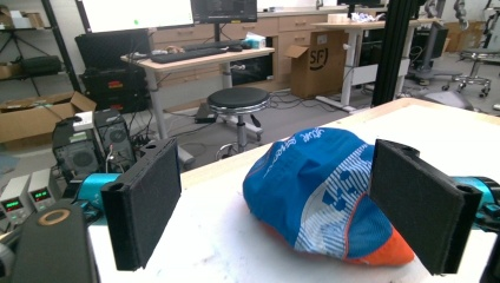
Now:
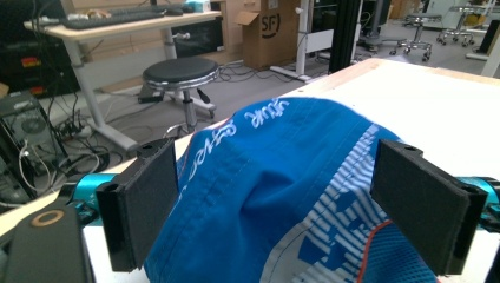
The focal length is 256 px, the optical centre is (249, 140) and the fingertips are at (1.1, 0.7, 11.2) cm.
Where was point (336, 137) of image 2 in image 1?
[343, 150]
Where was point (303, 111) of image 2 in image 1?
[332, 135]
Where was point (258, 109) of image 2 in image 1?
[307, 132]
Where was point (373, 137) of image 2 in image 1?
[363, 150]
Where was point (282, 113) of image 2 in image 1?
[320, 136]
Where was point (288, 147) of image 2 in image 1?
[321, 152]
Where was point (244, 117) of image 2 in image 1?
[300, 136]
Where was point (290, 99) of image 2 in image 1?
[325, 128]
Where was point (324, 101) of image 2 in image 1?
[344, 131]
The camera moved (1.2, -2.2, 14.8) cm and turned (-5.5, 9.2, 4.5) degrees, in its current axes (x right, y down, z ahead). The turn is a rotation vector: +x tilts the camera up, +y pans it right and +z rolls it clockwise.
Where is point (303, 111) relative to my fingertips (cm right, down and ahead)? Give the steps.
Match in image 1: (332, 135)
Lens distortion: small, but the point shifts too little to triangulate reliably
Depth by eye ≈ 15.5 cm
Right of the camera = (x − centre x) × depth ÷ focal length = (303 − 249) × 15.5 ÷ 256 = 3.3 cm
Down from the camera = (y − centre y) × depth ÷ focal length = (111 − 140) × 15.5 ÷ 256 = -1.8 cm
From the fingertips = (right, down, depth) − fingertips = (3.3, -1.8, 15.5) − (1.1, 0.7, 11.2) = (2.2, -2.5, 4.3) cm
Would the fingertips close on that exact spot? no
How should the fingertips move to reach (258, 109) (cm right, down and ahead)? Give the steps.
Match in image 1: (307, 132)
Lens distortion: small
Corrected for the turn = (307, 132) rotated by (5.5, -9.2, -4.5) degrees = (264, 105)
Disparity in x = 264 − 258 = 6 px, too small to triangulate
Depth by eye ≈ 15.6 cm
Right of the camera = (x − centre x) × depth ÷ focal length = (258 − 249) × 15.6 ÷ 256 = 0.5 cm
Down from the camera = (y − centre y) × depth ÷ focal length = (109 − 140) × 15.6 ÷ 256 = -1.9 cm
From the fingertips = (right, down, depth) − fingertips = (0.5, -1.9, 15.6) − (1.1, 0.7, 11.2) = (-0.6, -2.6, 4.4) cm
Would the fingertips close on that exact spot? no
